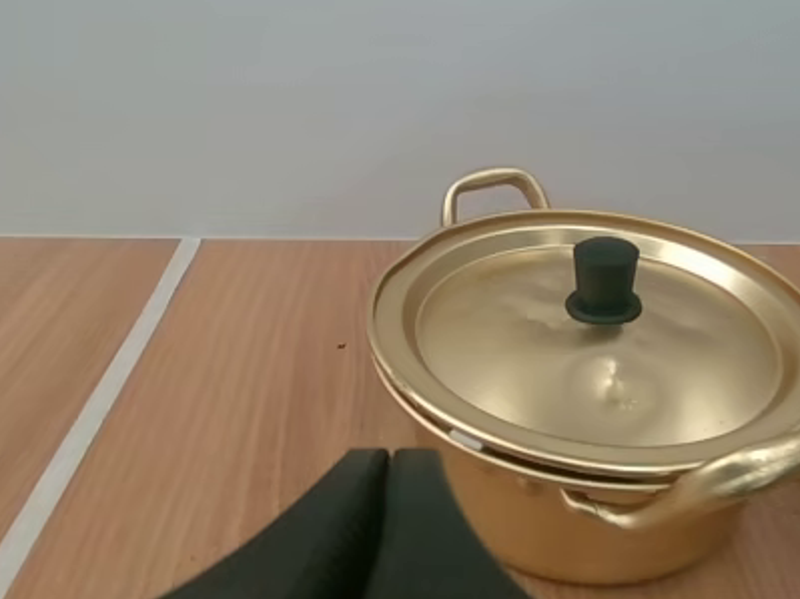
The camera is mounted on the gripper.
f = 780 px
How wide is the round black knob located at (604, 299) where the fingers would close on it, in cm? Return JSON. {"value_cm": 2}
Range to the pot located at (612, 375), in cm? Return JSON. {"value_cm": 26}
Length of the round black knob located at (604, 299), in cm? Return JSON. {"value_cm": 3}
